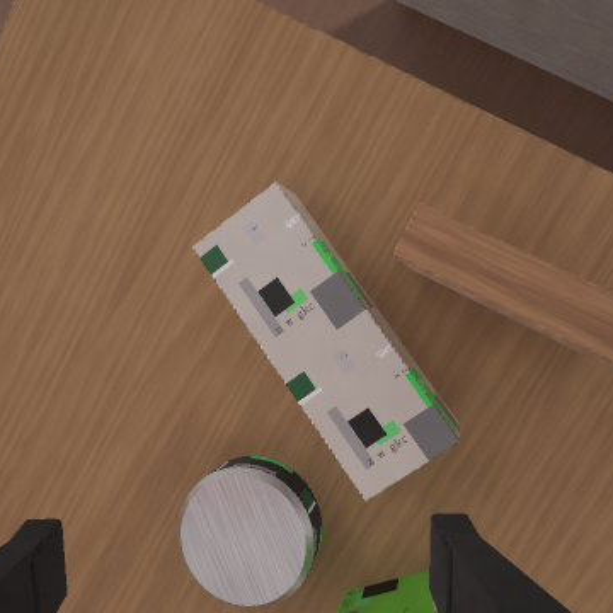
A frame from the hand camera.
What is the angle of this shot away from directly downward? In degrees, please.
12 degrees
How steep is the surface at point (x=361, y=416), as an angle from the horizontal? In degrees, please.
0 degrees
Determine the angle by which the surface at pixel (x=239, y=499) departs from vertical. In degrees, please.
90 degrees
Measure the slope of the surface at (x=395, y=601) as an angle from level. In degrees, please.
90 degrees
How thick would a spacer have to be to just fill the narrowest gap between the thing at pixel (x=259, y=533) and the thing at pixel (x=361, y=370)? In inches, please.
1.5 inches
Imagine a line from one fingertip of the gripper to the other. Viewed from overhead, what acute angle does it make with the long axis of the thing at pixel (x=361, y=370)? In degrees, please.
55 degrees
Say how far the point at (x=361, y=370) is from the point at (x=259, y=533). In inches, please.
4.6 inches
